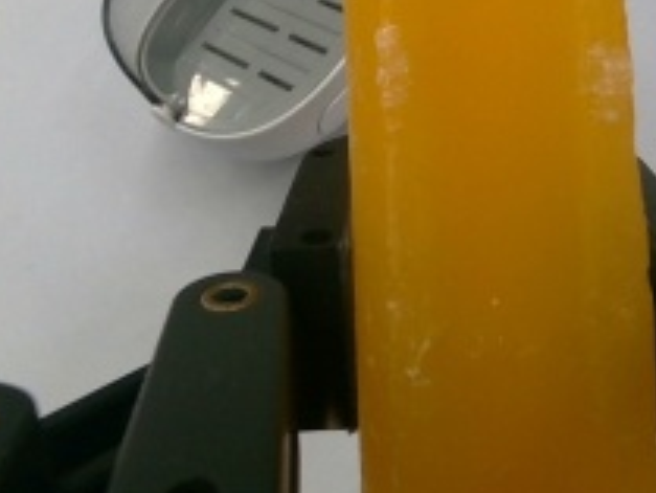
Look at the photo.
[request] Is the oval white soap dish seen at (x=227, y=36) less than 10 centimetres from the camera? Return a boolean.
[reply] False
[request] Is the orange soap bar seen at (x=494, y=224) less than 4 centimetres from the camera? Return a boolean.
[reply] False
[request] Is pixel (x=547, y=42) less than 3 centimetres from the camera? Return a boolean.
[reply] False
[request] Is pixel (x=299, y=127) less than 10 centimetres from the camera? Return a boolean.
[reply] False
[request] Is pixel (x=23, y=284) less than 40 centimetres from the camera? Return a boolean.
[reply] True
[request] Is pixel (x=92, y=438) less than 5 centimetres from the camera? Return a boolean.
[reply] False
